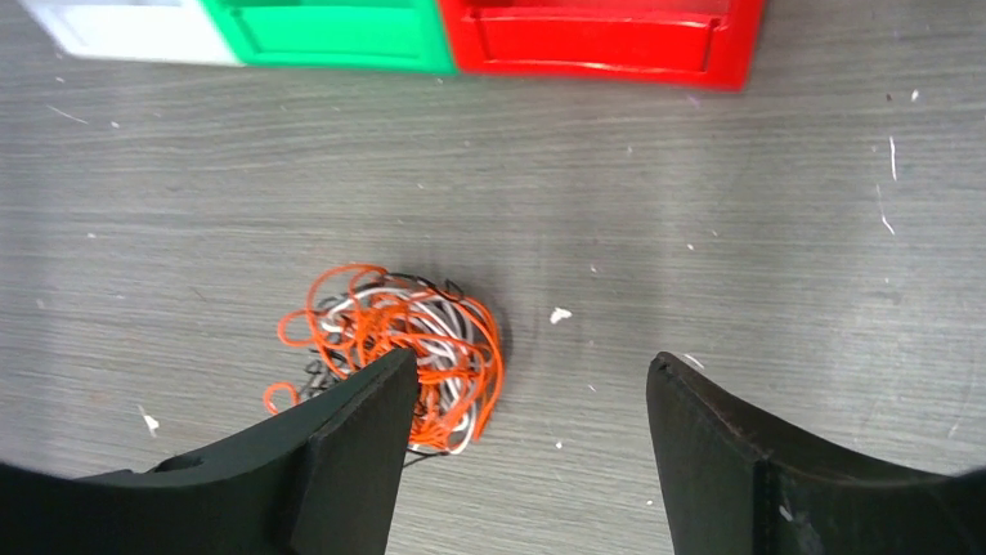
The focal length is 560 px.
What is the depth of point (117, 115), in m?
0.343
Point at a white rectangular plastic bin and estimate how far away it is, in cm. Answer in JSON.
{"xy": [115, 19], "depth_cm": 28.3}
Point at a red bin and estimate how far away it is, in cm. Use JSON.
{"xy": [653, 31], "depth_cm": 20.5}
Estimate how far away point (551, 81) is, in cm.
26.0
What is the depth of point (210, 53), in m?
0.288
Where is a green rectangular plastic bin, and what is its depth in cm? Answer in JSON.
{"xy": [366, 25], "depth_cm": 24.3}
